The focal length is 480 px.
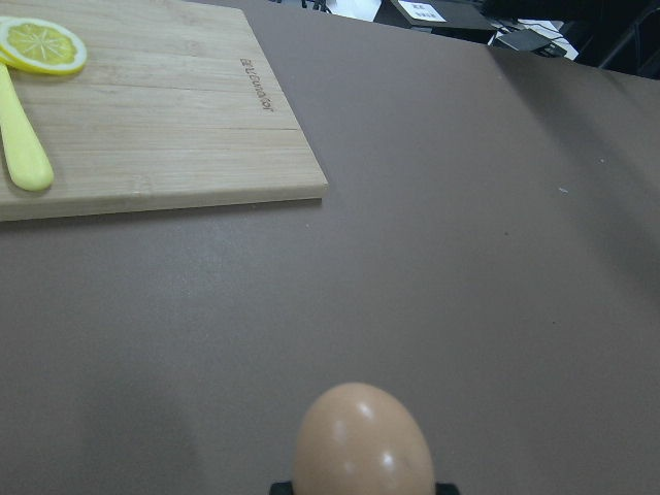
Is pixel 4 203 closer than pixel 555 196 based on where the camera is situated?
Yes

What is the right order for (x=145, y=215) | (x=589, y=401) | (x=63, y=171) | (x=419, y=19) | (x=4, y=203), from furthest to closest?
(x=419, y=19) → (x=589, y=401) → (x=145, y=215) → (x=63, y=171) → (x=4, y=203)

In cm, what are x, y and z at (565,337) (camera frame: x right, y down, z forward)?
(20.1, 7.5, 41.0)

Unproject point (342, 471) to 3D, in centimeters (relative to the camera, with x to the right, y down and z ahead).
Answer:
(0.4, 6.4, 13.8)

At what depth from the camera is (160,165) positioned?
0.33 meters

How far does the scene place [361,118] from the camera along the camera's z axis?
0.49m

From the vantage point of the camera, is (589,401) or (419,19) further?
(419,19)

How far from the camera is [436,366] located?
341 millimetres

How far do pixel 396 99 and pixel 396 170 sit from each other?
121mm

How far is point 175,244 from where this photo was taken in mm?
319

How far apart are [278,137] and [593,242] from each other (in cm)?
35.7

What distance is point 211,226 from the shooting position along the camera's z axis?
1.113ft

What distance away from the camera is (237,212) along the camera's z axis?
0.35m

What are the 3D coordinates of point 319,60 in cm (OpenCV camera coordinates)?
(-1.2, -20.8, 52.4)

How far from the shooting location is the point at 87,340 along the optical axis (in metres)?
0.26

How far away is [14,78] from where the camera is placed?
32.4 centimetres

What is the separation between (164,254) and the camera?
312 millimetres

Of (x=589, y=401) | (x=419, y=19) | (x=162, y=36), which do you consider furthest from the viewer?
(x=419, y=19)

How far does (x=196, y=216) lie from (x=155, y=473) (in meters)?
0.17

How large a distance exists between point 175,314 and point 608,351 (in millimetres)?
366

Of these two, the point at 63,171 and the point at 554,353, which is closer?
the point at 63,171

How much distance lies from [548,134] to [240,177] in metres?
0.46

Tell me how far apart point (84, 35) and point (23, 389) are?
0.922ft
